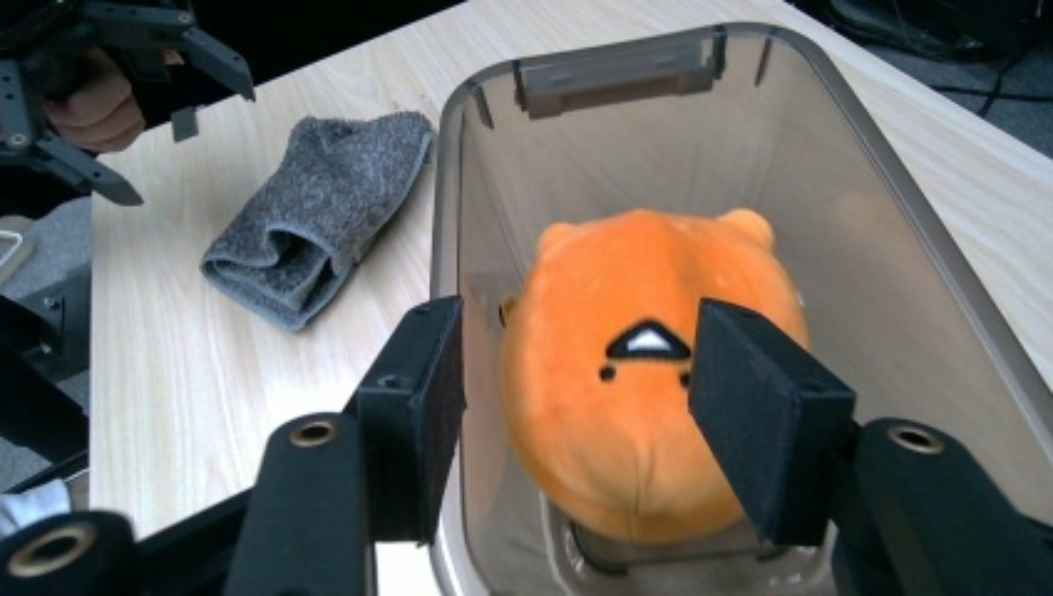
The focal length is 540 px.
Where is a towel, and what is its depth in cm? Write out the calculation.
Position in the image: (279, 261)
Edge pixels: (248, 306), (381, 118)
Apparent span = sqrt((381 - 248)^2 + (306 - 118)^2) = 230 px
Real span ≈ 16.8 cm
Depth = focal length * real span / apparent span = 540 * 16.8 / 230 = 39.4 cm
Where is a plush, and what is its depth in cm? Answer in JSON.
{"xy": [604, 435], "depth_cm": 17.7}
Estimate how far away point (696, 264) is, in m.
0.202
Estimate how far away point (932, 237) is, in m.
0.169
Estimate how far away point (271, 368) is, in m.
0.333
